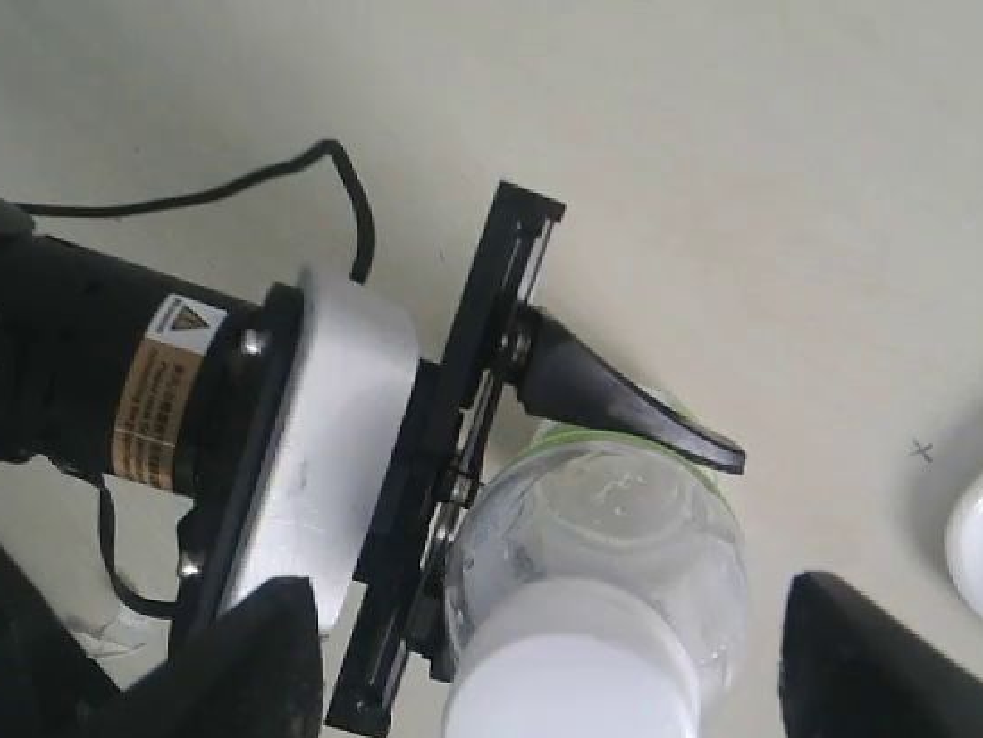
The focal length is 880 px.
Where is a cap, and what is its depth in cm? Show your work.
Pixel: (572, 704)
Endpoints: (445, 718), (697, 718)
Apparent size = 697 − 445 = 252 px
Real size ≈ 3.9 cm
Depth = focal length × real size / apparent size = 880 × 3.9 / 252 = 13.6 cm
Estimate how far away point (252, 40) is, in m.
0.41
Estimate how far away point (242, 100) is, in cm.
41.3
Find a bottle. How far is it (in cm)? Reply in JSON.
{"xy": [596, 581], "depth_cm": 15.2}
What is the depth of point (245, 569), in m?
0.17
